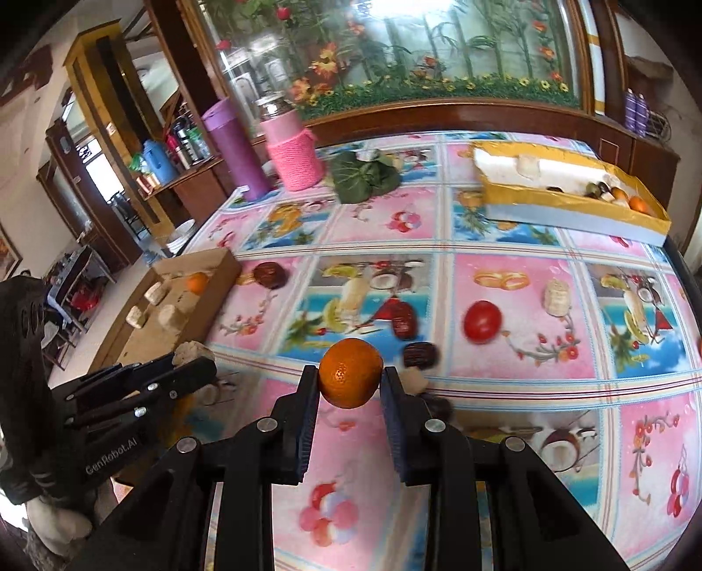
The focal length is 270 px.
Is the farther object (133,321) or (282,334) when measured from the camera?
(133,321)

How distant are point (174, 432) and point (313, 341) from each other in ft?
0.553

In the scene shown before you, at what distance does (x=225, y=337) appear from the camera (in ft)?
0.865

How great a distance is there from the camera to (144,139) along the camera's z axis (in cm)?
134.2

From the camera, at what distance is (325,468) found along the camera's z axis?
156 millimetres

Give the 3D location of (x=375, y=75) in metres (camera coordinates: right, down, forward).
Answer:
(0.133, -1.064, 0.921)

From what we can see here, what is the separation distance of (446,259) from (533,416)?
0.536 feet

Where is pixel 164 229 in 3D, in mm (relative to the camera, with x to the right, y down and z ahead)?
(-1557, -631, 1853)

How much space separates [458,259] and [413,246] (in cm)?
5.1

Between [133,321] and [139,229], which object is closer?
[133,321]

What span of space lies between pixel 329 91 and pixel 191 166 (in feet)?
3.336

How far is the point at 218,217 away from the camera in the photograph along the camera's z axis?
48.9cm

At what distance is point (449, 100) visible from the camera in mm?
853

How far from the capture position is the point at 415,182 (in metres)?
0.365

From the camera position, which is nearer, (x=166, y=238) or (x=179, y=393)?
(x=179, y=393)

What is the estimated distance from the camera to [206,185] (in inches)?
52.32

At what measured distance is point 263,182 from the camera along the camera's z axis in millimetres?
484

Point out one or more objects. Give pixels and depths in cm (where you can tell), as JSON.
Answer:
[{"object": "tablecloth", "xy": [505, 308]}, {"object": "small orange", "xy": [350, 378], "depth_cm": 10.8}]
